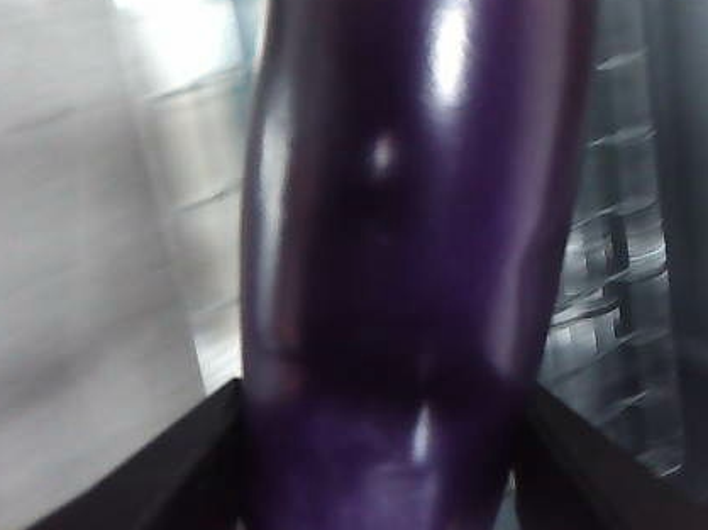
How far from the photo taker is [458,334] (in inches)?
3.80

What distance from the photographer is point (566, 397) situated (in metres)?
0.327

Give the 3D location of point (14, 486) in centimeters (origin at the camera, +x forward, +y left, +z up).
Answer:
(22.1, 9.4, -6.1)

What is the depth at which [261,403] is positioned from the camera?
0.105m

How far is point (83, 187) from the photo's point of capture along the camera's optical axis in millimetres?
221

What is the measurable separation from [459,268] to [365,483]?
32mm

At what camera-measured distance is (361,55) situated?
86mm

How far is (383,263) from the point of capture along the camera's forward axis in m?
0.093

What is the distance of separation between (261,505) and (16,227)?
0.448 feet

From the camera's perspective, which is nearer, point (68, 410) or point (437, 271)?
point (437, 271)

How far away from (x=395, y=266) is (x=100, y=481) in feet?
0.138

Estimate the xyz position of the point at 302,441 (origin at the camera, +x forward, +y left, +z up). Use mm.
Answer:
(103, 7, -23)

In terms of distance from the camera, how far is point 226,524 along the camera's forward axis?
0.109 m

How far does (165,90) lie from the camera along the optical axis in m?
0.232

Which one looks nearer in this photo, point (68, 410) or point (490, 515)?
point (490, 515)

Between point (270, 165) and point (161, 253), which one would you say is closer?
point (270, 165)

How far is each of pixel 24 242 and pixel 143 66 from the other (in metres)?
0.061
